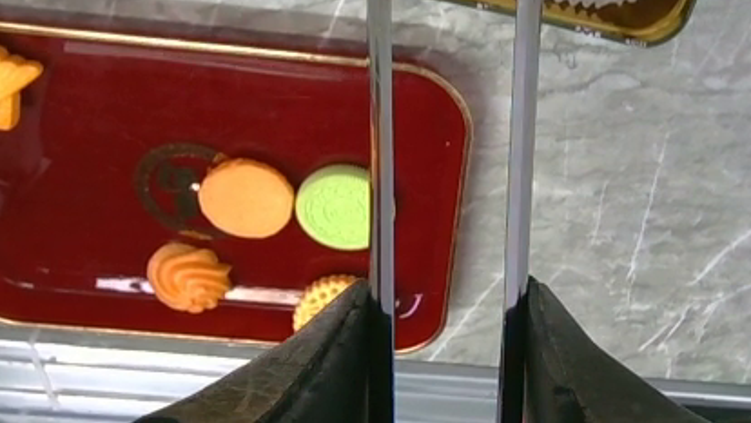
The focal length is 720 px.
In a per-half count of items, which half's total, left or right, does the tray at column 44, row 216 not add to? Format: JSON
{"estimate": "right"}
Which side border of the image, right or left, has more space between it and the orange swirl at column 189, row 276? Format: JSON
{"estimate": "right"}
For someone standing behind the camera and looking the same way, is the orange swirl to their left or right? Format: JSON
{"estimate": "left"}
